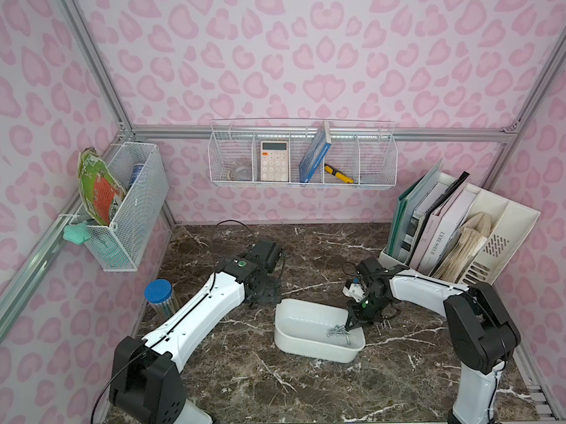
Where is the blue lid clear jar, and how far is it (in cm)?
(158, 292), 79.7 cm
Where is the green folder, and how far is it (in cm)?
(404, 202), 84.8 cm
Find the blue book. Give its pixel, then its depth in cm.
(319, 149), 89.0 cm
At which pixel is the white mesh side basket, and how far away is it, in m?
(118, 246), 0.747 m
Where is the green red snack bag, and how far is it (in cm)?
(102, 191), 77.8 cm
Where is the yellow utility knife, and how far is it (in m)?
(327, 168), 1.004 m
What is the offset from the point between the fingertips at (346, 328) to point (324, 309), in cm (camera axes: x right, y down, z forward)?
-6.7, -5.7, -0.8
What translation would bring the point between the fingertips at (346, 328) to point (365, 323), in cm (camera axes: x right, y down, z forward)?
4.0, -3.3, -7.5
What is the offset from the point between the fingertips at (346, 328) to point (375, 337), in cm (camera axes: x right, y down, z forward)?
8.7, 2.9, 0.3
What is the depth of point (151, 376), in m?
0.419
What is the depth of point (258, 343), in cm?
92.1
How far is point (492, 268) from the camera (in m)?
1.074
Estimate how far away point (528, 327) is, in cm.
96.1
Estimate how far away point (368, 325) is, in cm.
85.9
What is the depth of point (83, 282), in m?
0.794
